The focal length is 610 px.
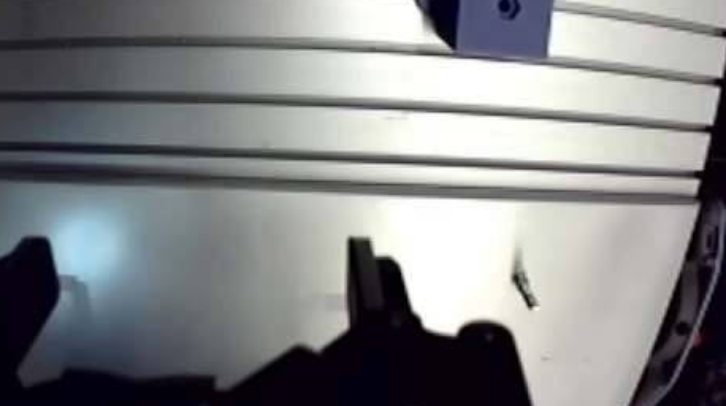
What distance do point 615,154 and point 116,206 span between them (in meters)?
0.479

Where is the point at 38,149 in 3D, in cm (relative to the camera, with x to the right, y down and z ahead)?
(-30.6, -4.9, 51.6)

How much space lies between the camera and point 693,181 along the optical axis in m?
0.577

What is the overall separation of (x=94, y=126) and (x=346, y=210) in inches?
9.58

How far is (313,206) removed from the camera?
54.5 cm

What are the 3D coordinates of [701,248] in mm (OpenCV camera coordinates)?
(374, 52, 593)

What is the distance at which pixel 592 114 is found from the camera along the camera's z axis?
0.542 meters

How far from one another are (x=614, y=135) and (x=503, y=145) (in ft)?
0.378

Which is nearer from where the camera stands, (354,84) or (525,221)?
(354,84)

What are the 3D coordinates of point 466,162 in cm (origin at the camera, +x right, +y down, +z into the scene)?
(9.6, -3.7, 55.4)

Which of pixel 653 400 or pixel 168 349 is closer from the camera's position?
pixel 168 349

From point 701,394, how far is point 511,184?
1.916 metres

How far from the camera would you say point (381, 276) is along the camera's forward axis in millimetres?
147

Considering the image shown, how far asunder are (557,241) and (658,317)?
0.186m

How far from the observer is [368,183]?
21.77 inches

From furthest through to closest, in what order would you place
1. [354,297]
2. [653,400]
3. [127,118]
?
[653,400] → [127,118] → [354,297]

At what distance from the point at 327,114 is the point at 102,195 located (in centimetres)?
22.0

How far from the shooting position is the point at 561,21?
1.641 feet

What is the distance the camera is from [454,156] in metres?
0.549

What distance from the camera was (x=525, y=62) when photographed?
1.694 feet

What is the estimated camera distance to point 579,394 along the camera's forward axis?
0.671 m

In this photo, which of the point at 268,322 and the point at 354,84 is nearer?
the point at 354,84

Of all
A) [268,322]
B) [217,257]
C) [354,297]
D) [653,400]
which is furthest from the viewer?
[653,400]
